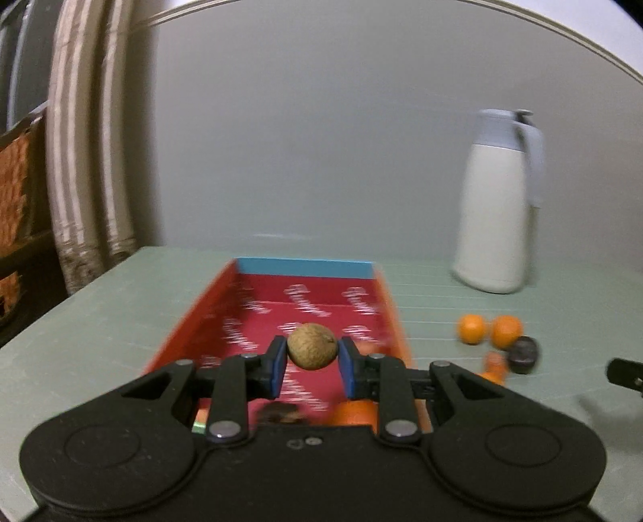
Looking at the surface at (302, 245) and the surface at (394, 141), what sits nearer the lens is the surface at (394, 141).
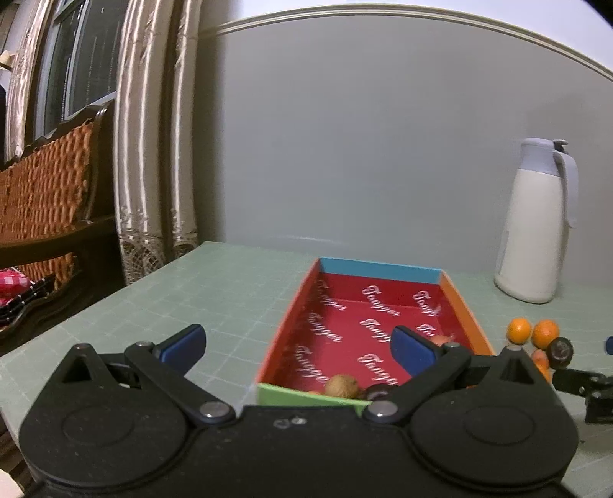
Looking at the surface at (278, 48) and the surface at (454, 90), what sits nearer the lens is the surface at (454, 90).
